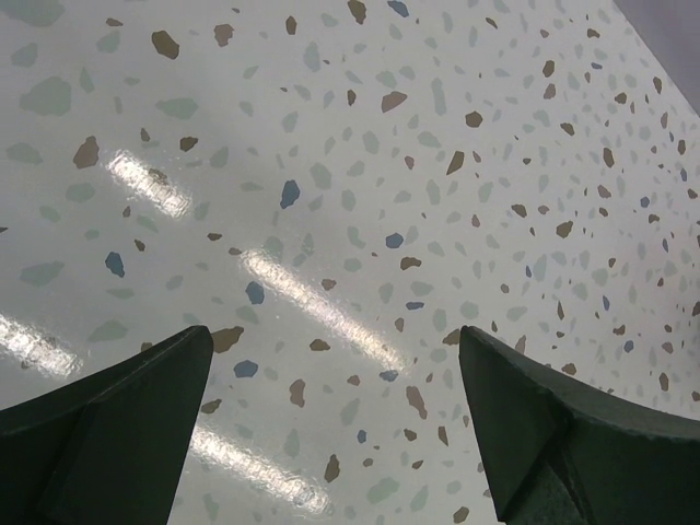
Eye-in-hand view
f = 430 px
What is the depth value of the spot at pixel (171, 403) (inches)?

4.5 inches

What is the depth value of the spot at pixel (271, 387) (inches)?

11.5 inches

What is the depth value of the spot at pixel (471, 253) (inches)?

14.3 inches

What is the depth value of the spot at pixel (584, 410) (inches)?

3.0 inches

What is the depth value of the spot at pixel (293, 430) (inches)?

11.6 inches

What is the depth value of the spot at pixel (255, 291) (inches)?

11.4 inches

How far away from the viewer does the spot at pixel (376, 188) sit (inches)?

13.0 inches

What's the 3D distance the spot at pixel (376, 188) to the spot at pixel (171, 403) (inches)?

9.6 inches

